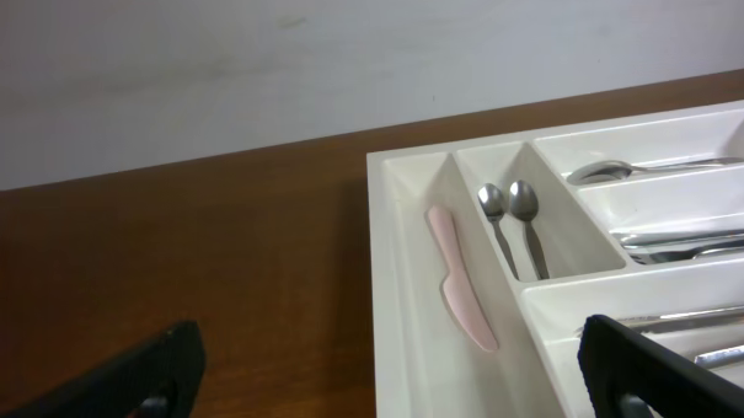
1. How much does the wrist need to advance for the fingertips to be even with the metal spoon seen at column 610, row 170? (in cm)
32.8 cm.
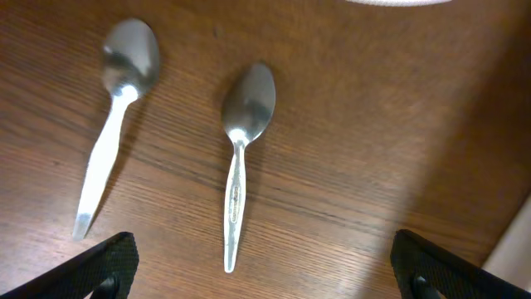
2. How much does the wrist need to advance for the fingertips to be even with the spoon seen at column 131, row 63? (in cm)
7.7 cm.
